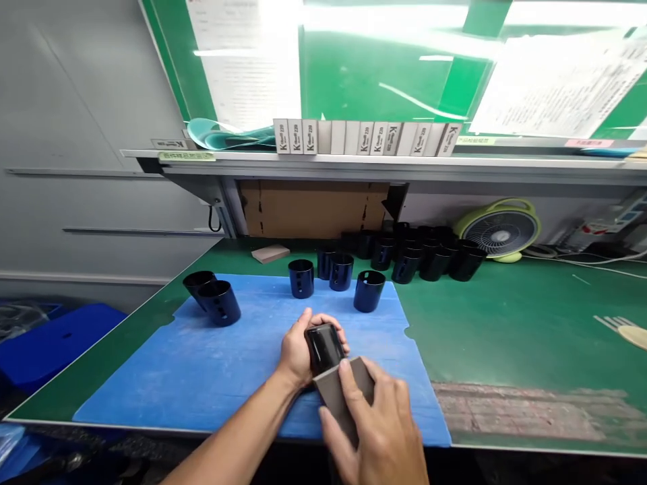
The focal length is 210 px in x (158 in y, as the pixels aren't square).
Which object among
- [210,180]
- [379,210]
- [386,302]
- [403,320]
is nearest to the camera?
[403,320]

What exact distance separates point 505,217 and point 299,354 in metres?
0.702

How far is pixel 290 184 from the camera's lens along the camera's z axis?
0.688m

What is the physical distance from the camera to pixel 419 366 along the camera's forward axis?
34.9 cm

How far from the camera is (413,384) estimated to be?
318mm

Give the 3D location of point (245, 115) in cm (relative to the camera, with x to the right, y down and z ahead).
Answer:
(-19.0, -41.1, 51.1)

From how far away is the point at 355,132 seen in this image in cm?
37.2

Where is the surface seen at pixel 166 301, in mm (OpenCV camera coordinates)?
(-366, 184, 493)

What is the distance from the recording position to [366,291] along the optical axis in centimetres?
42.7

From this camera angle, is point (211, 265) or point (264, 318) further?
point (211, 265)

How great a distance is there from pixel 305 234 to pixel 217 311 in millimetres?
469

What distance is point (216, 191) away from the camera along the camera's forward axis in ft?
2.202

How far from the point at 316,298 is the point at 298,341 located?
0.188 metres

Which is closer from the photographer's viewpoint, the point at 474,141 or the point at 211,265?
the point at 474,141

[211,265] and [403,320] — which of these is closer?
[403,320]

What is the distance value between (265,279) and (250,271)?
0.259 feet

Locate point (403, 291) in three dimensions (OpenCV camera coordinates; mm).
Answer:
(204, 168, 531)

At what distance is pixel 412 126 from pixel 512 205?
451 mm

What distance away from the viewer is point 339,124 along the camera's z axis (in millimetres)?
360

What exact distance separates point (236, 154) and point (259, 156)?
0.149 ft

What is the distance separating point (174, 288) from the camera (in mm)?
544

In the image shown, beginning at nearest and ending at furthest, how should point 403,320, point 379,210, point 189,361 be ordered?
point 189,361 < point 403,320 < point 379,210

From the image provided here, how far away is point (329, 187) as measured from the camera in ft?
2.270
